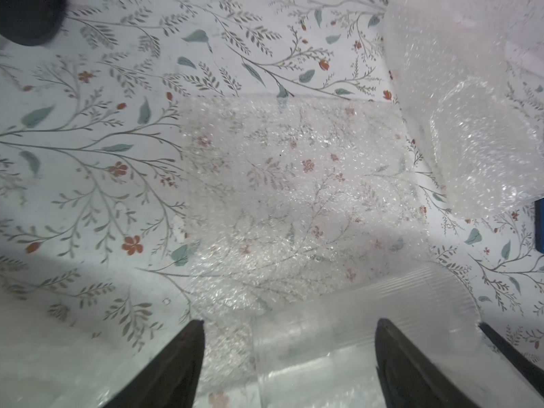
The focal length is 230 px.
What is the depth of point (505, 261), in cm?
32.2
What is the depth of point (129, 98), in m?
0.253
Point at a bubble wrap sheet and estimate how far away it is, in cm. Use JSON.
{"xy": [305, 191], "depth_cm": 27.6}
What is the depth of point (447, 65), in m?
0.278
